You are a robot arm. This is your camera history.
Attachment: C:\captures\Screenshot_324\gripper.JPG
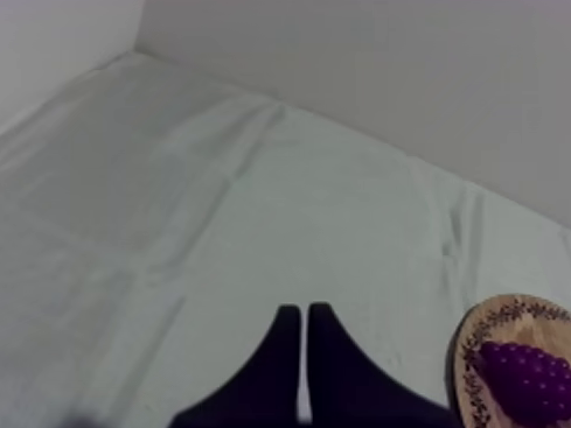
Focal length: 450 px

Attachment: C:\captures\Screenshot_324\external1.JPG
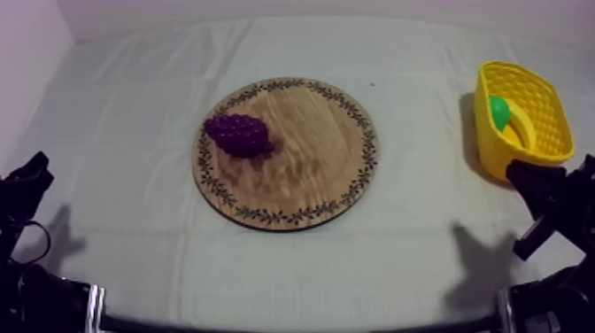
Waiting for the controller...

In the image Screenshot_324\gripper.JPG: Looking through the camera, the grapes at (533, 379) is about 33 cm away.
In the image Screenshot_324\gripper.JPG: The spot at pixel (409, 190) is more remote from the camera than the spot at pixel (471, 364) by 22 cm.
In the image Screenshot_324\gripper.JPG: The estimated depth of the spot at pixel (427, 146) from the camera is 66 cm.
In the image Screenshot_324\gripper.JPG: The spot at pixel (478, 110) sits 62 cm from the camera.
